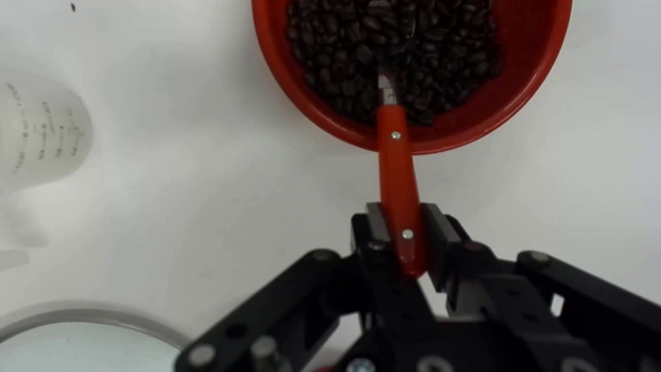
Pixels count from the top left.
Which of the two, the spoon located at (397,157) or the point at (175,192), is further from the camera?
the point at (175,192)
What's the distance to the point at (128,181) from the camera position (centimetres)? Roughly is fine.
26 centimetres
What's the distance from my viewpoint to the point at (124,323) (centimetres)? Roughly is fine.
26 centimetres
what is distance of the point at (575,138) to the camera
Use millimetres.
259 millimetres
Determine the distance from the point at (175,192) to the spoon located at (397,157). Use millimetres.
164 millimetres
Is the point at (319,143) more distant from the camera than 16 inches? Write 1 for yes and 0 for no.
0
